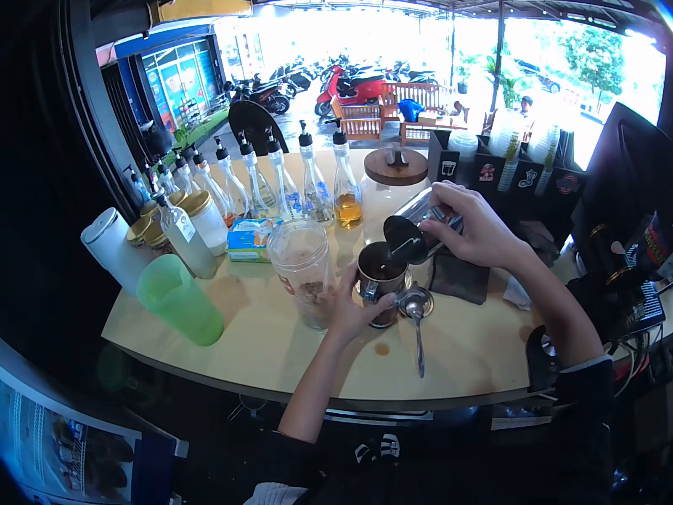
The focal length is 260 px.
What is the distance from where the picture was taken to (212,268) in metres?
0.62

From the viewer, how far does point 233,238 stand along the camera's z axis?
1.933ft

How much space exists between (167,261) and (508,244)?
19.76 inches

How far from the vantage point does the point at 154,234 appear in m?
0.53

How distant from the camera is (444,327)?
456 millimetres

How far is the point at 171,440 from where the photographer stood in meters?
0.95

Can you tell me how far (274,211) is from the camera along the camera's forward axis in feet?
2.15

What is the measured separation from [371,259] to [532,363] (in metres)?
0.39

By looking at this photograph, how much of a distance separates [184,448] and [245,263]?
4.581 feet

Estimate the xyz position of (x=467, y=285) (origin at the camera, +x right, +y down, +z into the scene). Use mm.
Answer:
(279, 70, 499)

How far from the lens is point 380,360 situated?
434 mm

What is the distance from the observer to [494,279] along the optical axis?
501mm

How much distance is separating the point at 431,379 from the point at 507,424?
84.3 centimetres

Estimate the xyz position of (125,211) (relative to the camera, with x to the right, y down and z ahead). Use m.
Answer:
(-0.677, -0.137, 0.614)

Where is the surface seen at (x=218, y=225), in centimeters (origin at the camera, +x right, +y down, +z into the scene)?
(-30.0, -7.0, 60.9)

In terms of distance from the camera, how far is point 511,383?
1.175ft
